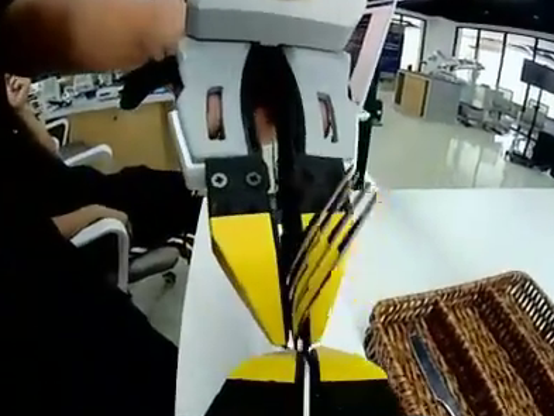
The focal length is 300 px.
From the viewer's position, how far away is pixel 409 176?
2595mm

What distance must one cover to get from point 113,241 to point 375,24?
2.479 feet

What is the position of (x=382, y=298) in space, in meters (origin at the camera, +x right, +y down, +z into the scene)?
(0.136, 0.117, 0.357)

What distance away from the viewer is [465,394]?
21.5 cm

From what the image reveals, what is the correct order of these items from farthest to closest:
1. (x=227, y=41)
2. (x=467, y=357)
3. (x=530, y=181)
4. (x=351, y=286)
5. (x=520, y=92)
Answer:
1. (x=520, y=92)
2. (x=530, y=181)
3. (x=351, y=286)
4. (x=467, y=357)
5. (x=227, y=41)

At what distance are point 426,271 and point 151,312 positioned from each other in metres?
1.16

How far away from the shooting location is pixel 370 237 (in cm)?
47.1

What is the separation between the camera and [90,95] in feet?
6.18

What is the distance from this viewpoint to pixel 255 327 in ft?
1.06

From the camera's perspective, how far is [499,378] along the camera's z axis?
0.728 feet

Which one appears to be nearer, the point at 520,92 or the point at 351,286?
the point at 351,286

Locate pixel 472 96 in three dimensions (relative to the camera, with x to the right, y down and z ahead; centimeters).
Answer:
(361.4, -214.2, 443.7)

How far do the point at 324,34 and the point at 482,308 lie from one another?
0.37 m

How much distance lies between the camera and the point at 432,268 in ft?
1.31

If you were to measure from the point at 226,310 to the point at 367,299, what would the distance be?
0.583 ft

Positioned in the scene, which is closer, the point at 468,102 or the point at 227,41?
the point at 227,41

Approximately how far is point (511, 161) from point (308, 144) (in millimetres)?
4545

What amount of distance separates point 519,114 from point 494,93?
0.70 meters

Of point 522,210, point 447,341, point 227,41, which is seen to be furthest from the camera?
point 522,210

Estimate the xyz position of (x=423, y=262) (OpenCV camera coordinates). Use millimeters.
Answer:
(223, 84, 411)

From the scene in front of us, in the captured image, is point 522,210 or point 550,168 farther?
point 550,168

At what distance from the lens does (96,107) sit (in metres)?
1.67

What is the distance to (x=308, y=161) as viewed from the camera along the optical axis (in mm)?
120
